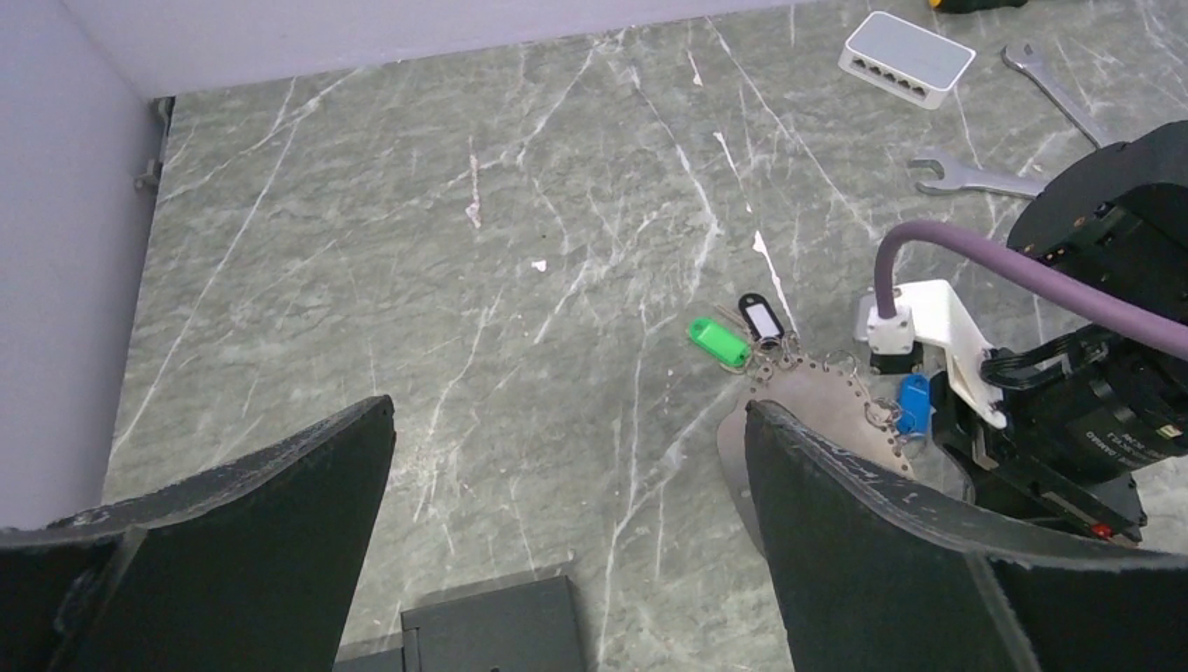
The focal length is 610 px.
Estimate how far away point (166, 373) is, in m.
0.452
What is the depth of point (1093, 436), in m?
0.267
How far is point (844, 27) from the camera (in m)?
0.604
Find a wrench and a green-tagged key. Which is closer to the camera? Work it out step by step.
Wrench: pixel (1020, 55), depth ≈ 57.7 cm
Green-tagged key: pixel (710, 335), depth ≈ 44.7 cm
Compare the depths: 44.7 < 57.7
Closer to the camera: green-tagged key
